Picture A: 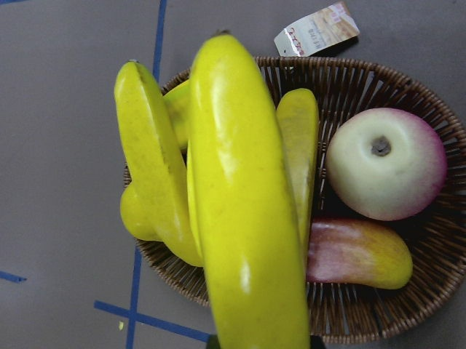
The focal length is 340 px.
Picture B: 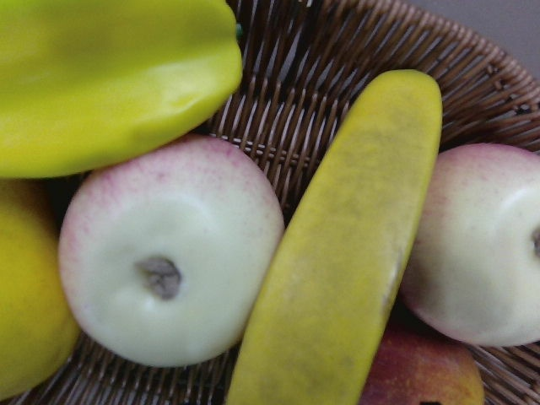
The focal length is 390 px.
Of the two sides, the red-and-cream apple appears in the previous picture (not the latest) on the right.
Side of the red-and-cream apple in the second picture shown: left.
